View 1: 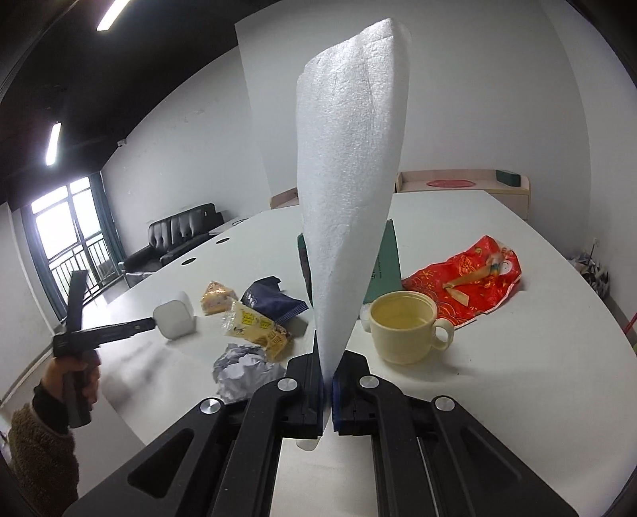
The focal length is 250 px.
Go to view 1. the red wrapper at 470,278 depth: 0.3 m
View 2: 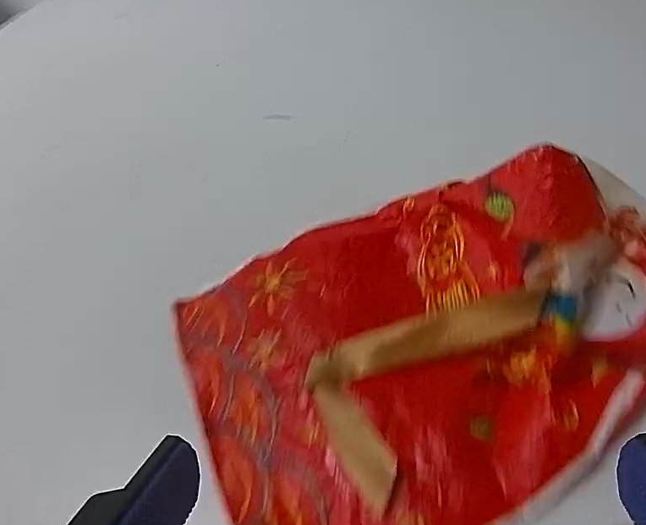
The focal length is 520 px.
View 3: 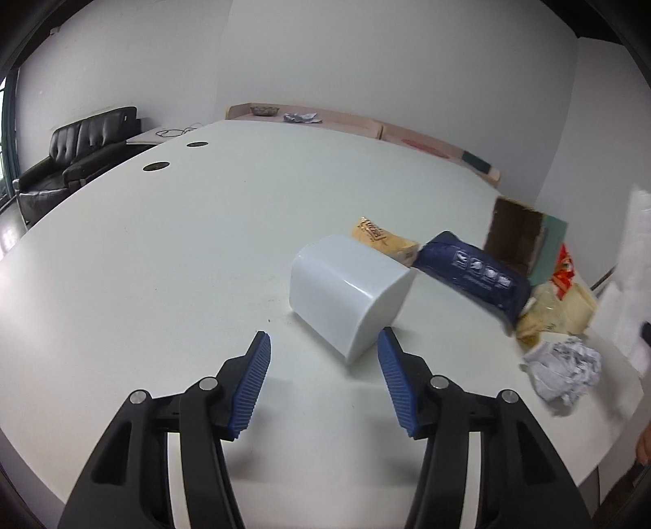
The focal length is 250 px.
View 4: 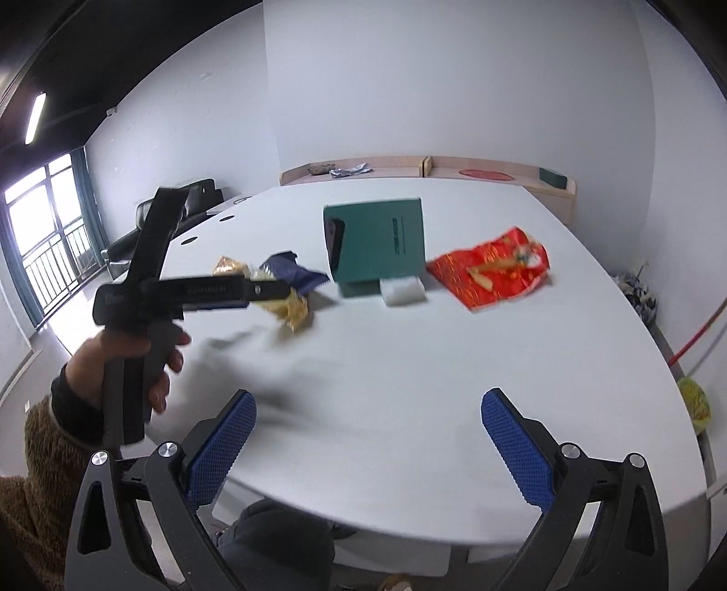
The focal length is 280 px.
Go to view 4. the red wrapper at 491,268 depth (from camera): 0.4 m
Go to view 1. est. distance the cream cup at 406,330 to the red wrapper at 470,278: 0.2 m
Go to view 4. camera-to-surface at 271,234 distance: 0.6 m
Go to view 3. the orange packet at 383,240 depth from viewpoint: 0.2 m
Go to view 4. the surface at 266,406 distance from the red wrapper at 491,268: 0.3 m
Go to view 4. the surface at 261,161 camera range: 2.0 m
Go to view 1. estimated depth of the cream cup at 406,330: 0.2 m
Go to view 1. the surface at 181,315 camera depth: 0.3 m
